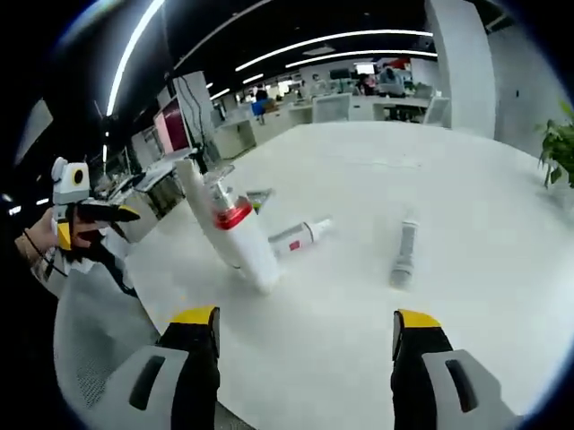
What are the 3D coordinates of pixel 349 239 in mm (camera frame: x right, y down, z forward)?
(77, 25, 283)

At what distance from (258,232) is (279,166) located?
0.439 meters

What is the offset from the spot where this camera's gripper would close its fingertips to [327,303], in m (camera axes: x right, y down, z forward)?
(0.023, 0.040, 0.084)

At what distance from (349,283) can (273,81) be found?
595.7 cm

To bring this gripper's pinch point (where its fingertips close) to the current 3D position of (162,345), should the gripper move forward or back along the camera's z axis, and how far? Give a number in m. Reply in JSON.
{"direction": "back", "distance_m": 0.072}

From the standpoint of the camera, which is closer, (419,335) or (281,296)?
(419,335)

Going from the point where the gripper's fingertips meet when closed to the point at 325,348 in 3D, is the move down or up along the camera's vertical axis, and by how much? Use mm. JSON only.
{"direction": "down", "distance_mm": 78}

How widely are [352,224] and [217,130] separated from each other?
3.846 metres

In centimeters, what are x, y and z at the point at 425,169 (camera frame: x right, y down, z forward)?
(32.5, -13.8, 39.4)

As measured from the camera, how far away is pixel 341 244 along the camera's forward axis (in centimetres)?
27.9

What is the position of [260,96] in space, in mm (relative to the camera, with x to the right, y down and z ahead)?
(-982, -3262, 3990)

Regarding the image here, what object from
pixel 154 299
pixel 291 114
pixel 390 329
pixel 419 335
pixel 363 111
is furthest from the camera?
pixel 291 114

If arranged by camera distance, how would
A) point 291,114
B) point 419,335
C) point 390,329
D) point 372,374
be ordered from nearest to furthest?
point 419,335, point 372,374, point 390,329, point 291,114

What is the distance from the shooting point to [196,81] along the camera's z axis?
10.221 feet

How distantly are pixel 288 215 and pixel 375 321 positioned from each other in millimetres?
248

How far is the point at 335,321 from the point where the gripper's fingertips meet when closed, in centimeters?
8.9

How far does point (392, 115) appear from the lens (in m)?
3.162

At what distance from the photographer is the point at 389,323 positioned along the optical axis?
0.559 ft

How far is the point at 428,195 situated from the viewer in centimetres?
31.6

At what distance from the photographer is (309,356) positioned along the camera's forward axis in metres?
0.164

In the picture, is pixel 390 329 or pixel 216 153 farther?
pixel 216 153

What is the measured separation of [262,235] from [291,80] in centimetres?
591.0

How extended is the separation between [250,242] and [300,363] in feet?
0.459

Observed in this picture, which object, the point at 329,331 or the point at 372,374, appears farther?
the point at 329,331

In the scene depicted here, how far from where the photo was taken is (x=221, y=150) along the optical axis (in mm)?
3456

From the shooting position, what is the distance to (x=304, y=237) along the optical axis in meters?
0.278

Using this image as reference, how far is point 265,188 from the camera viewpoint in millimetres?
483
